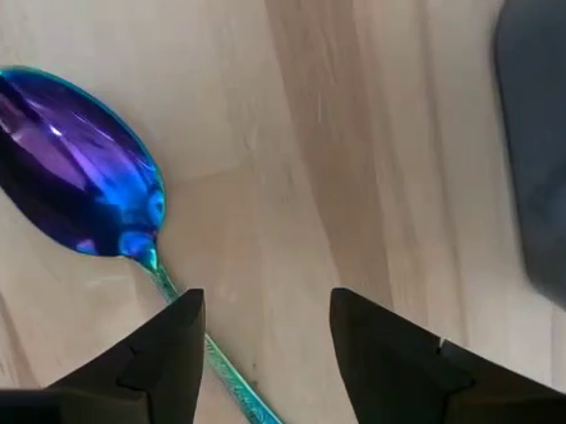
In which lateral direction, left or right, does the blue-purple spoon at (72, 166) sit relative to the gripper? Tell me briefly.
The lateral correction needed for the blue-purple spoon at (72, 166) is to the left.

